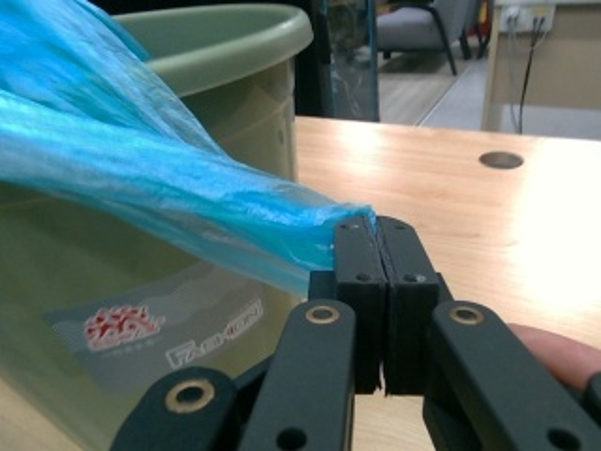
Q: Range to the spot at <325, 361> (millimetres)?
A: 61 mm
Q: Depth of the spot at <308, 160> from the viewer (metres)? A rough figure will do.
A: 0.53 m
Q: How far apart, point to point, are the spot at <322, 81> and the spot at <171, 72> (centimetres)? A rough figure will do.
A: 156 cm
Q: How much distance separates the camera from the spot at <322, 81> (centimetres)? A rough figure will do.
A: 158 cm
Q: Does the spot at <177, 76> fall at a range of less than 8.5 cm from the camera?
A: no
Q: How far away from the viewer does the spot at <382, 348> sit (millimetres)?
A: 83 mm
